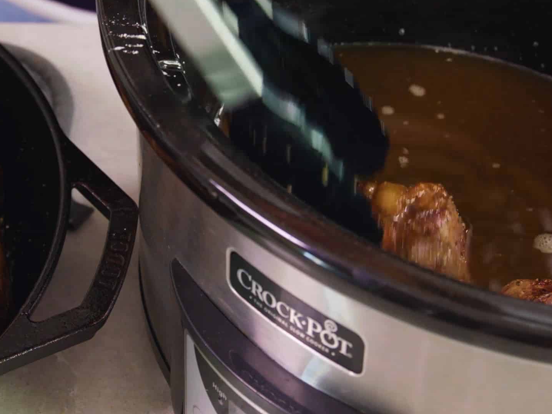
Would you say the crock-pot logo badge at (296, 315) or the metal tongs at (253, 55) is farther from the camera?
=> the metal tongs
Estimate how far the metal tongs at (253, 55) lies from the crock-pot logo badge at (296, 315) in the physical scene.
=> 131 mm
